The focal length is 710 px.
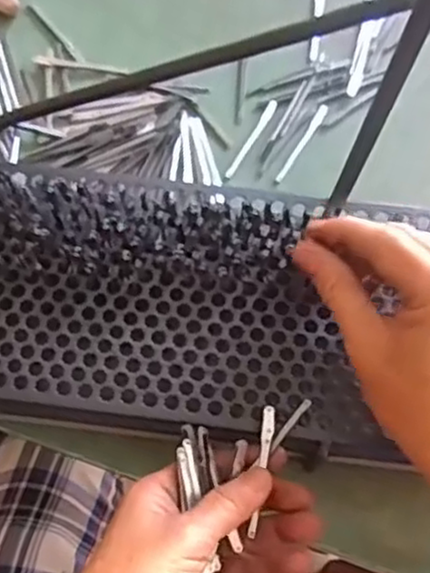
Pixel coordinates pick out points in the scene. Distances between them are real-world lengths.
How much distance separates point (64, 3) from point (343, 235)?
0.328 meters

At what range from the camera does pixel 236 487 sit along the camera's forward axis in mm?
345

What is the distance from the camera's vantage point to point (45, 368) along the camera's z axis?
0.382 meters

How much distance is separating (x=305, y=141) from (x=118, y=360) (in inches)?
8.95

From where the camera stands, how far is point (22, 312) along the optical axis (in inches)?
15.56

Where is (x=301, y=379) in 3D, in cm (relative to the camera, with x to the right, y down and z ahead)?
(4.6, 5.2, 38.8)

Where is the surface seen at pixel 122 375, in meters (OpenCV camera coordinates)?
(-0.051, 0.049, 0.383)

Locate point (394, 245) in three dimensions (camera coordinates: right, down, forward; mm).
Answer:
(78, -16, 328)

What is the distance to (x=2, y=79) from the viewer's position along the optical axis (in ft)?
1.729

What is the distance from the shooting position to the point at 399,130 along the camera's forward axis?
535 mm

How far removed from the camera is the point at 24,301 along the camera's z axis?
1.305 ft

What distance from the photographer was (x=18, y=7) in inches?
21.57

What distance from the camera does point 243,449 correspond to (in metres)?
0.371

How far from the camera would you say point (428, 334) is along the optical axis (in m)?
0.317

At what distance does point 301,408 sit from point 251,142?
22.2 cm

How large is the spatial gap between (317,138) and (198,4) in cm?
14.5
